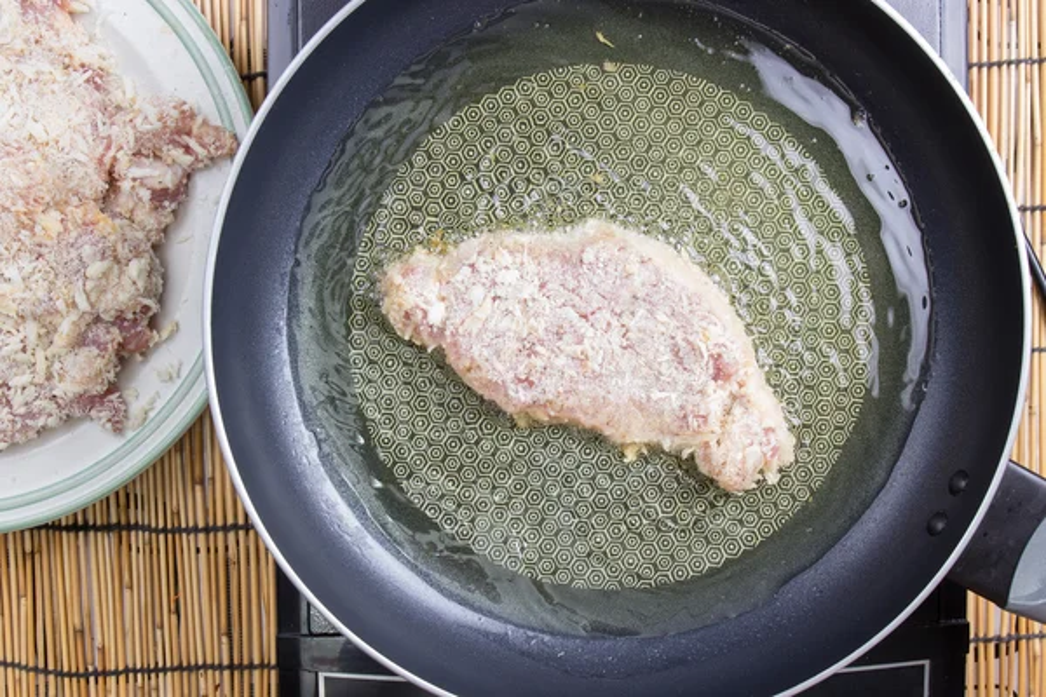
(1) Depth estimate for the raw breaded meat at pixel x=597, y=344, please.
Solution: Around 40.0 cm.
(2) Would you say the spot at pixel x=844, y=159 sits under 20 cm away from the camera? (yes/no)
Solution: No.
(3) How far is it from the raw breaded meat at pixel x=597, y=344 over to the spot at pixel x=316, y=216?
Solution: Around 9.8 cm.
